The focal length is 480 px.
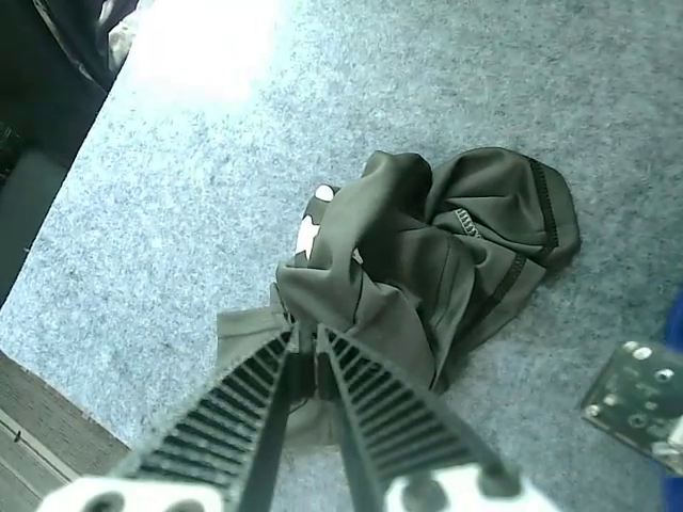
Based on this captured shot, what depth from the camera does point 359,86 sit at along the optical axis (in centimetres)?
33.8

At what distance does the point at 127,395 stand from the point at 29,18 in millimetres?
487

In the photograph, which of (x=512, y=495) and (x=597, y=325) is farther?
(x=597, y=325)

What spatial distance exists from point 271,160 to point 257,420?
278mm

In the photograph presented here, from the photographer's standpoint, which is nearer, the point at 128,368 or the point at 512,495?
the point at 512,495

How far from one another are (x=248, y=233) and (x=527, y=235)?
0.187 meters

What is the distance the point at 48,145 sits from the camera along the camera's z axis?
0.783 m

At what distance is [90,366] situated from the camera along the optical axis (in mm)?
367

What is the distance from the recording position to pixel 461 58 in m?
0.321

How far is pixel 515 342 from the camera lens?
0.286 meters

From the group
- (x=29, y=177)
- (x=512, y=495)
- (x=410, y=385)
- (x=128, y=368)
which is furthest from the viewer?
(x=29, y=177)

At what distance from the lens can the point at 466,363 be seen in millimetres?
291

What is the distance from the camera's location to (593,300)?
0.277 metres

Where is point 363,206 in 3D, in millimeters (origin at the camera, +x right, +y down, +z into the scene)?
(12, -24, 231)

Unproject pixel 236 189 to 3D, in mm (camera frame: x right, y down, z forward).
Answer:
(-76, -50, 354)

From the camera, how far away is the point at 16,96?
2.318ft

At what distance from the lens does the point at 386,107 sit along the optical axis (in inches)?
13.03

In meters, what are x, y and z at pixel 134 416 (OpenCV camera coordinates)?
(-0.148, 0.115, 0.350)

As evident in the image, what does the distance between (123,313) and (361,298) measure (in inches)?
9.03

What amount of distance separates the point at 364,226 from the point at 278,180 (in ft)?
0.467

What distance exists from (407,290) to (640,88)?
190 mm

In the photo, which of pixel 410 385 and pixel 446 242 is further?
pixel 446 242

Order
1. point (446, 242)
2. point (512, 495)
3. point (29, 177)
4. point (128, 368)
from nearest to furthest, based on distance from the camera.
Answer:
point (512, 495) → point (446, 242) → point (128, 368) → point (29, 177)
